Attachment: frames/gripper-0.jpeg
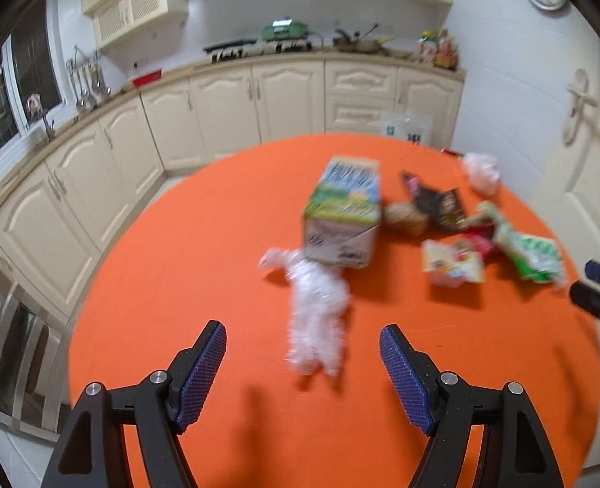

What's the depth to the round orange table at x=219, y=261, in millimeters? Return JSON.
{"estimate_mm": 225}
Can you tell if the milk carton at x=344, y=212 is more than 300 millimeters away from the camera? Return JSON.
{"estimate": false}
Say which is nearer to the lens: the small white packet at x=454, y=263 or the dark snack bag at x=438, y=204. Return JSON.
{"estimate": "small white packet"}
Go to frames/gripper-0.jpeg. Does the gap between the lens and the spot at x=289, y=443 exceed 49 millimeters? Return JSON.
{"estimate": true}
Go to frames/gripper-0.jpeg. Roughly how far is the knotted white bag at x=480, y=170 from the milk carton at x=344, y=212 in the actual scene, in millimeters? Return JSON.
{"estimate_mm": 221}
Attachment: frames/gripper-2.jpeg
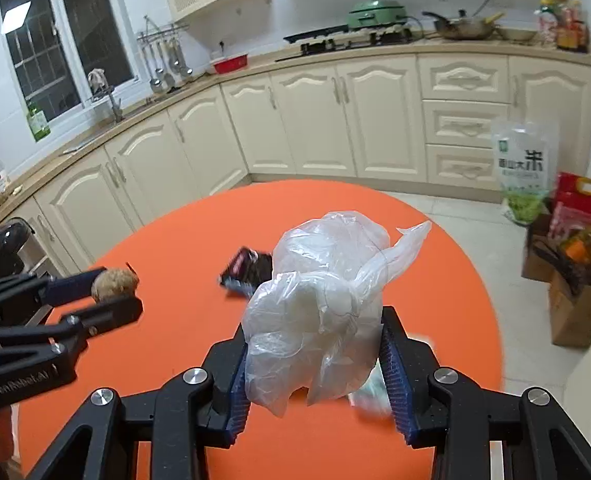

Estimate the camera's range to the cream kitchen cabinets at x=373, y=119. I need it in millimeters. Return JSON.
{"estimate_mm": 1464}
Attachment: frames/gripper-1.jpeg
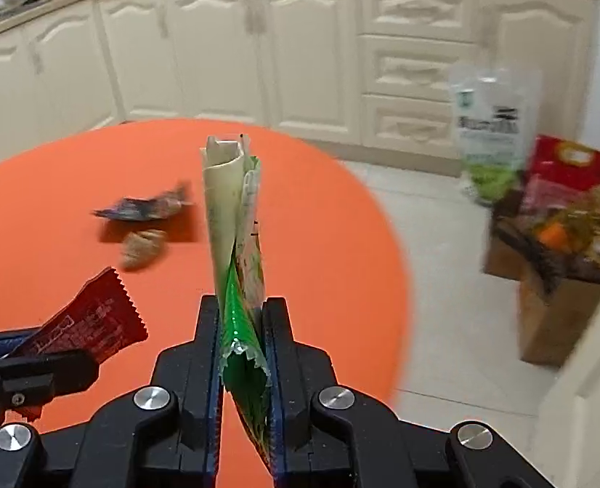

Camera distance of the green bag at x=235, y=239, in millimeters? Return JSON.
{"estimate_mm": 103}
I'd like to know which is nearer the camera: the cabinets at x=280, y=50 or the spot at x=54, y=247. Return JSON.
{"estimate": "spot at x=54, y=247"}
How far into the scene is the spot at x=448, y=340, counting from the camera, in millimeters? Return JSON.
{"estimate_mm": 1102}
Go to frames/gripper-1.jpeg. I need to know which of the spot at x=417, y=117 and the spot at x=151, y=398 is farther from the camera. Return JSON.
{"estimate": "spot at x=417, y=117"}
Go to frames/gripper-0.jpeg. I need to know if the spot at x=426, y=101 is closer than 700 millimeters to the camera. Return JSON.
{"estimate": false}
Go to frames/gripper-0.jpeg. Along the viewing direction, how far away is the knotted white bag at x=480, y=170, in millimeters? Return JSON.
{"estimate_mm": 248}
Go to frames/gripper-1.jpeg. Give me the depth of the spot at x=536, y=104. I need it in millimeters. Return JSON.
{"estimate_mm": 1271}
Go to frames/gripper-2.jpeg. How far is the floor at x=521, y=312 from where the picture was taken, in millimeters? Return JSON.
{"estimate_mm": 898}
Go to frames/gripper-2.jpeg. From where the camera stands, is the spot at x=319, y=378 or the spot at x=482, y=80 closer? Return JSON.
{"estimate": "spot at x=319, y=378"}
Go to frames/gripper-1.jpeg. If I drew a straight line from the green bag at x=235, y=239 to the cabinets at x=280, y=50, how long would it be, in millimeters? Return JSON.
{"estimate_mm": 1620}
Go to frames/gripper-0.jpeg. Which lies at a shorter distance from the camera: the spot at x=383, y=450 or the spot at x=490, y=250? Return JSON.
{"estimate": "spot at x=383, y=450"}
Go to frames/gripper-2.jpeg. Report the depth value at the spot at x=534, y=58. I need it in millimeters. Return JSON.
{"estimate_mm": 855}
